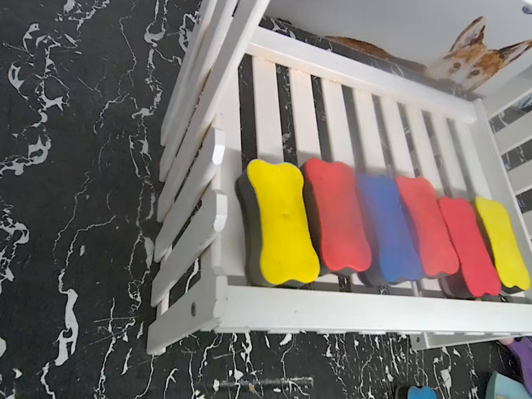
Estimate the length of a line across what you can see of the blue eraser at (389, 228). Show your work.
Physical span ≈ 7.0 cm
Endpoints: (388, 177), (391, 283)
Span in the image = √((391 - 388)² + (283 - 177)²) = 106 px
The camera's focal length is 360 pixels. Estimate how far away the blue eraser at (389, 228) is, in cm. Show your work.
Depth = focal length · physical span / span in the image = 360 · 7.0 / 106 = 23.8 cm
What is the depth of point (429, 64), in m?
0.64
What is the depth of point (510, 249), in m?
0.29
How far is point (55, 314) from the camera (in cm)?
27.8
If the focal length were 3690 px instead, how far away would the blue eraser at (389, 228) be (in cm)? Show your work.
Depth = focal length · physical span / span in the image = 3690 · 7.0 / 106 = 243.7 cm
